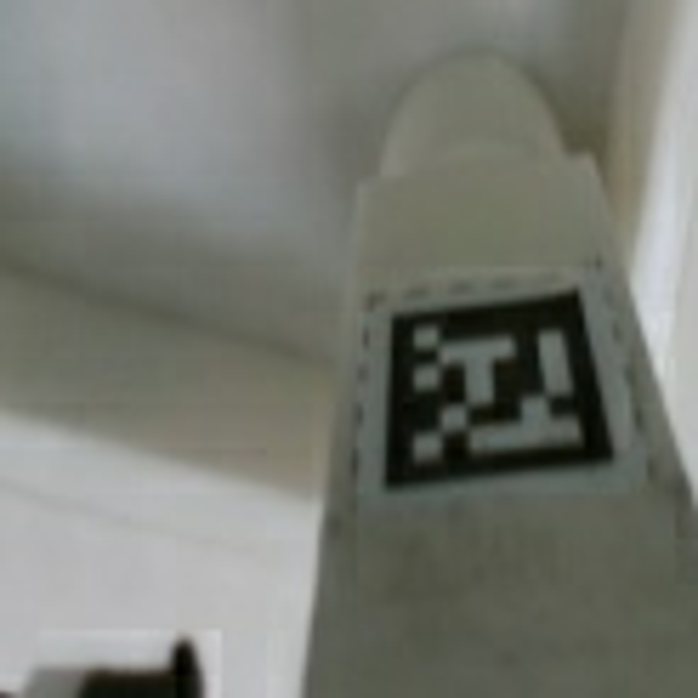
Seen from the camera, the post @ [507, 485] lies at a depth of 8 cm.
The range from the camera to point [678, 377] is 12 cm.
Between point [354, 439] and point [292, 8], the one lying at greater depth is point [292, 8].
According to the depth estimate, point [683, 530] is 7 cm from the camera.
